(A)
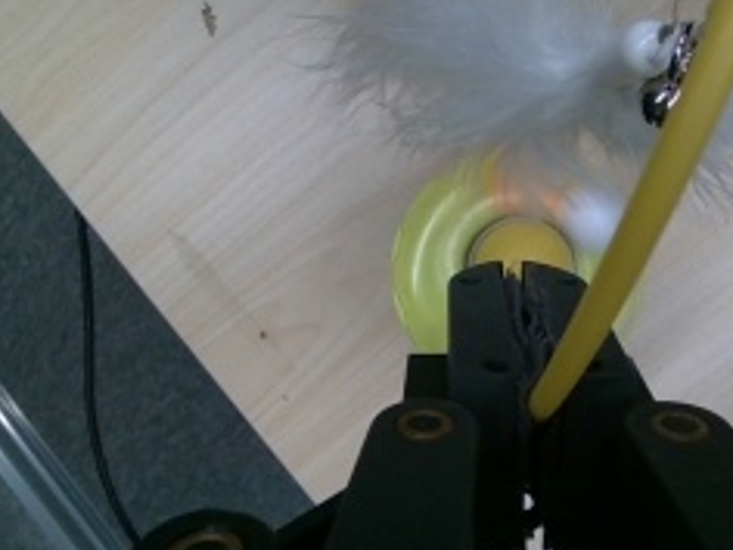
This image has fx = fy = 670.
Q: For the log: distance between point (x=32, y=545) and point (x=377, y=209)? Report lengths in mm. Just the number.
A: 1097
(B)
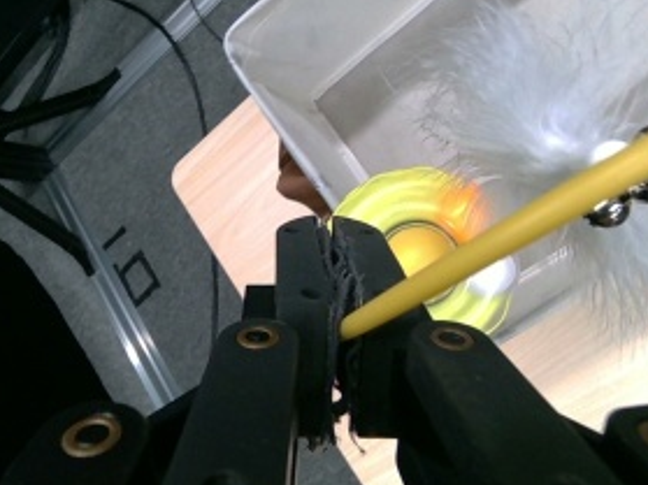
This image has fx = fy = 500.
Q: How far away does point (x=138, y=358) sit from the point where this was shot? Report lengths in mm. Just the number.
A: 1392
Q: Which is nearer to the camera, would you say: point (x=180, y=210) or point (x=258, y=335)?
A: point (x=258, y=335)
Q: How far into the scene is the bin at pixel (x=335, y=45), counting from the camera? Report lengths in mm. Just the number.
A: 471
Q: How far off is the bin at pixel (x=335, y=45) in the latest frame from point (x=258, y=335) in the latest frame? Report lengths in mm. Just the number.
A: 442
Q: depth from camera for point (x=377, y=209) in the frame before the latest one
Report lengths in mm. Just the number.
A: 315
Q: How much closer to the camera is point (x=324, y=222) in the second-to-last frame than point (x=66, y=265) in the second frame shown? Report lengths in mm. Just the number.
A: 1143
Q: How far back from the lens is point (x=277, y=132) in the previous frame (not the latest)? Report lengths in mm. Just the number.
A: 324
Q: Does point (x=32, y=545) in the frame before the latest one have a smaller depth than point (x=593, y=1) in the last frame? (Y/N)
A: N
